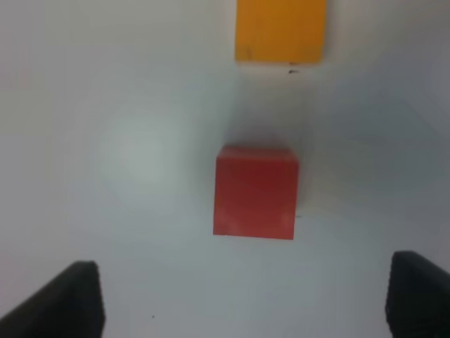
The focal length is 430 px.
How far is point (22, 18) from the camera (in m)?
0.23
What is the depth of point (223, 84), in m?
0.23
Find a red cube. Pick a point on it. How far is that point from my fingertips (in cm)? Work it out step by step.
Where the fingertips would meet: at (235, 276), depth: about 12.0 cm
Red cube: at (255, 202), depth: about 19.8 cm
Forward = object depth - fingertip depth = 19.8 - 12.0 = 7.8 cm
Right of the fingertips: about 1.1 cm
Down from the fingertips: about -1.5 cm
Distance = sqrt(forward^2 + right^2 + down^2) = sqrt(7.8^2 + 1.1^2 + (-1.5)^2) = 8.0 cm
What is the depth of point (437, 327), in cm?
9.4
